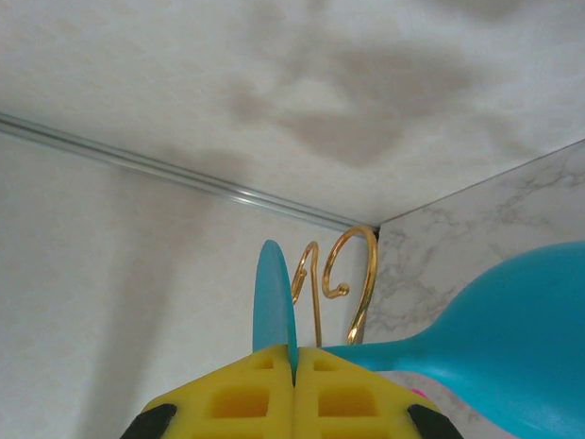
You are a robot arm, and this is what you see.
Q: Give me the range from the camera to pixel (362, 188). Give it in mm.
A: 739 mm
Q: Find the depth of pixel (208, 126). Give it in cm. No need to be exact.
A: 61 cm
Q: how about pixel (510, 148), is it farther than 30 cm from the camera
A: Yep
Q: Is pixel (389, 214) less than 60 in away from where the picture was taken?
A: Yep
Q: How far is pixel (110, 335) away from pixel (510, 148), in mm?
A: 791 mm
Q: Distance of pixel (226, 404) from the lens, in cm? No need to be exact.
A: 7 cm
